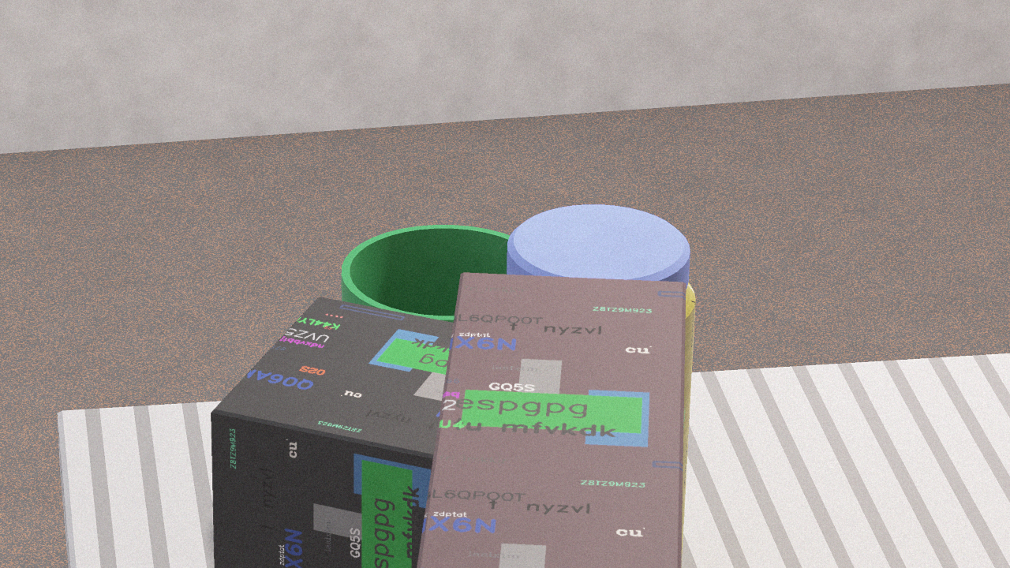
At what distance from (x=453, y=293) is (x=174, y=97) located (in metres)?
2.29

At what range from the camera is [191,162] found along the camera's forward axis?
11.428 feet

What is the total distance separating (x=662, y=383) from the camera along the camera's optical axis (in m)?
0.74

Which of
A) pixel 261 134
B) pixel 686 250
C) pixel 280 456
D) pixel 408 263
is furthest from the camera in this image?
pixel 261 134

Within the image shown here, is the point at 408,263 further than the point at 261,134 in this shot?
No

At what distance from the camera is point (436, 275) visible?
4.089 feet

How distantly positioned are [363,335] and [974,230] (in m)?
2.54

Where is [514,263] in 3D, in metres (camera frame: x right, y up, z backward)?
(0.003, 0.007, -1.100)

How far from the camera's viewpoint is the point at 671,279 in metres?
1.09

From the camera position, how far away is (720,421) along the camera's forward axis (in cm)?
130.1

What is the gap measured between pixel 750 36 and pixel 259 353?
77.7cm

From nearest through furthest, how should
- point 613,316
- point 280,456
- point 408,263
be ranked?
1. point 613,316
2. point 280,456
3. point 408,263

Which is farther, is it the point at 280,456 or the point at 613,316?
the point at 280,456

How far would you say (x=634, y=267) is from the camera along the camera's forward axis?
1.09 meters

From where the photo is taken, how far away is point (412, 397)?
2.837 feet

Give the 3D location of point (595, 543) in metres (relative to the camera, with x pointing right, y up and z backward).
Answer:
(0.018, -0.053, -0.678)

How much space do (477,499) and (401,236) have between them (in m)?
0.55

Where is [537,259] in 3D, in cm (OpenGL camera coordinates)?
(1.1, 0.8, -109.7)

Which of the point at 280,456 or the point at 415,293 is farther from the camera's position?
the point at 415,293

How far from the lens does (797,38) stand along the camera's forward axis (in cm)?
362.7

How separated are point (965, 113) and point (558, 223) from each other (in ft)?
8.41

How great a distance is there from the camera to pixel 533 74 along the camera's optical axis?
358.0cm

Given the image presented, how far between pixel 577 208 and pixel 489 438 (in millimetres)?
420
